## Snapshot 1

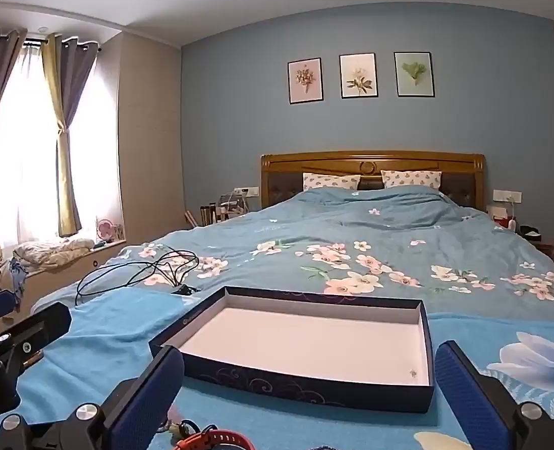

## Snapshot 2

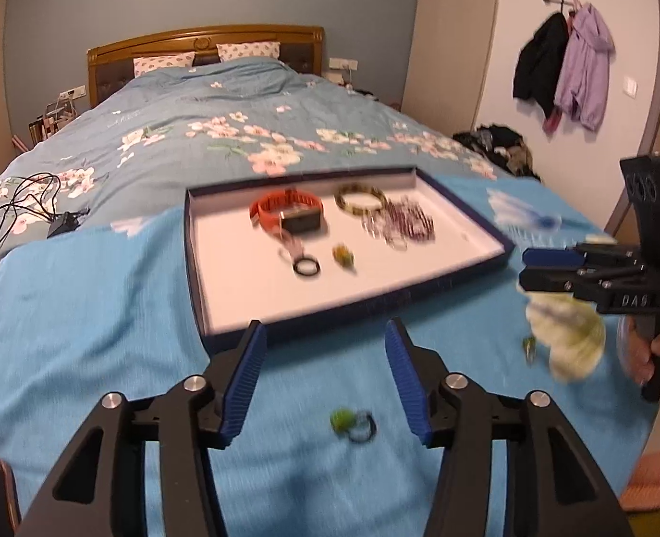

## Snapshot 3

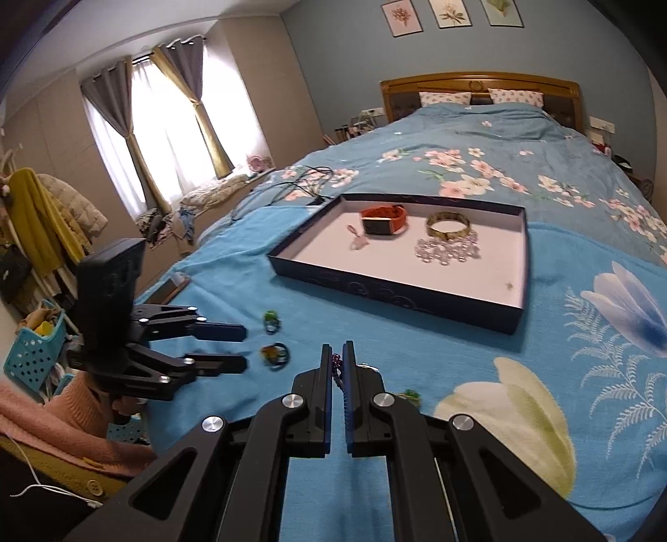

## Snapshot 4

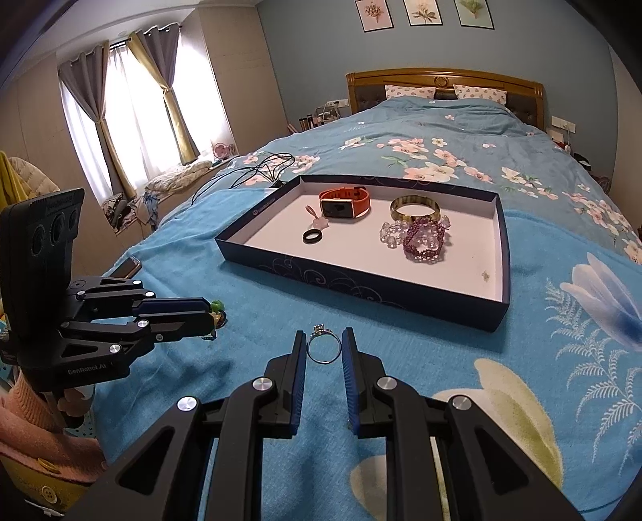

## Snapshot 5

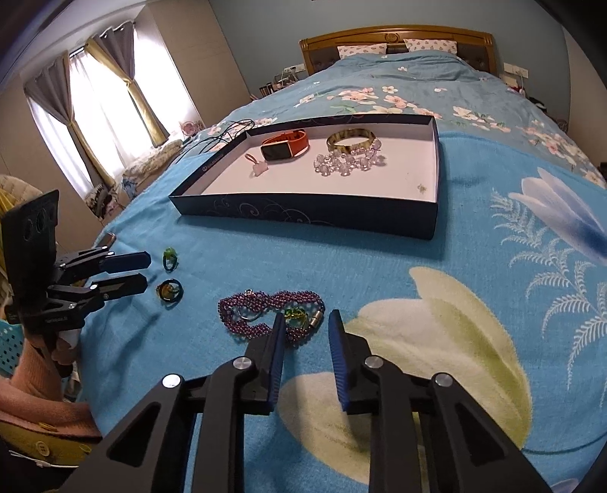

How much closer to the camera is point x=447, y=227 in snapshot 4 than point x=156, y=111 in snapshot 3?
1.29 m
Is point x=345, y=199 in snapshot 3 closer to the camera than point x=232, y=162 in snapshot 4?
yes
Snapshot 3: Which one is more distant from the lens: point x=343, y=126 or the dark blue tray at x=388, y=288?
point x=343, y=126
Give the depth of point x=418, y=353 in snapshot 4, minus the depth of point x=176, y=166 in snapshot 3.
-1.76 m
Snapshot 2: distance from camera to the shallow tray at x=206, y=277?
0.23 m
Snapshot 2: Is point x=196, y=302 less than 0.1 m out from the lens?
no
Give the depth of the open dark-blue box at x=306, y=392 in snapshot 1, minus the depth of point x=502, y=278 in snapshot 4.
0.08 m
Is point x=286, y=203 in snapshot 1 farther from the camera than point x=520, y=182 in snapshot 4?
yes
